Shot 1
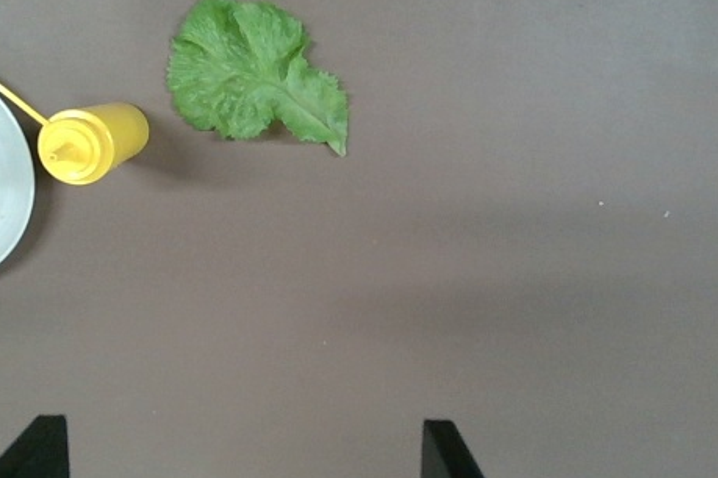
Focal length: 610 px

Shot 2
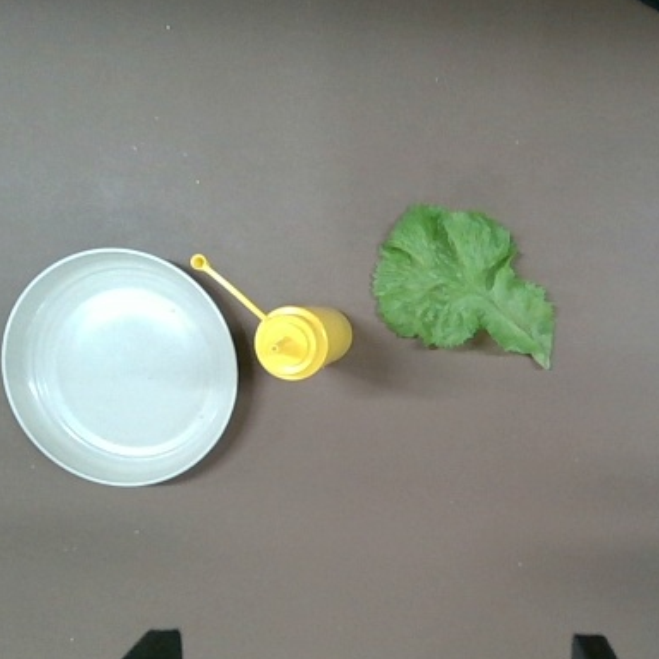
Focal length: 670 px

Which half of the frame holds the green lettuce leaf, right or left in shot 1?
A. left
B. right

A.

